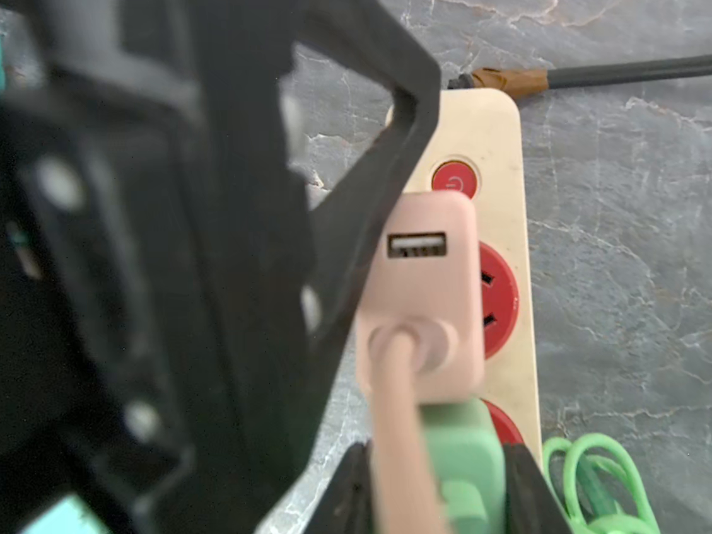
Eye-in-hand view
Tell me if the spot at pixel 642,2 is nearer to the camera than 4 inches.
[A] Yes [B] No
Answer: B
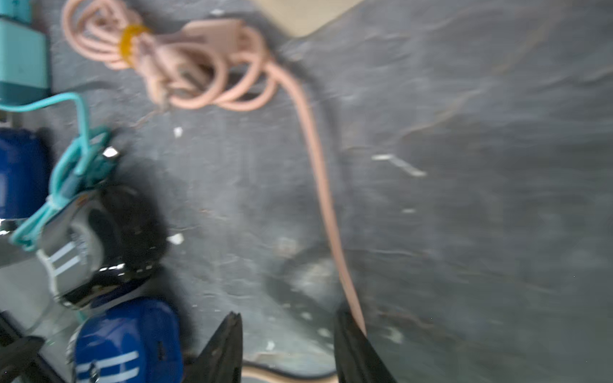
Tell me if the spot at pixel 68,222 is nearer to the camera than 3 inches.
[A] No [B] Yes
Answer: A
